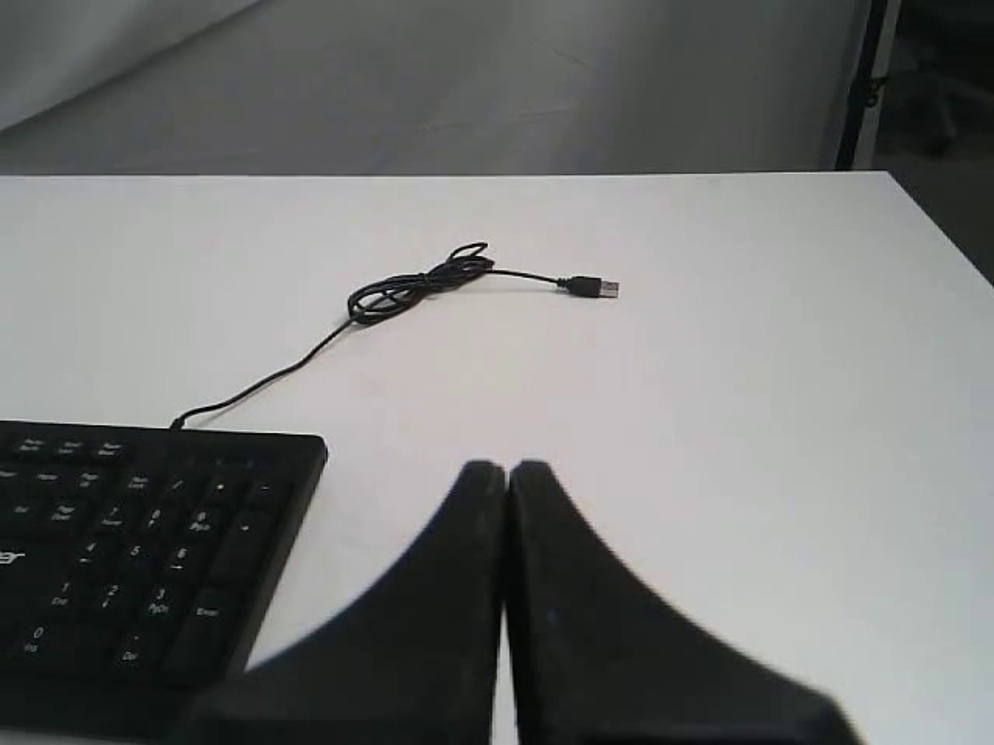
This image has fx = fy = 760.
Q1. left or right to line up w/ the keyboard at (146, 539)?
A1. Left.

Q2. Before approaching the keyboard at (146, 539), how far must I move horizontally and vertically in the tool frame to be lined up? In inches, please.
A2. 5.3 in to the left; 4.0 in down.

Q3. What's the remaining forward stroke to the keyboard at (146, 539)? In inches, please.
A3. 6.0 in.

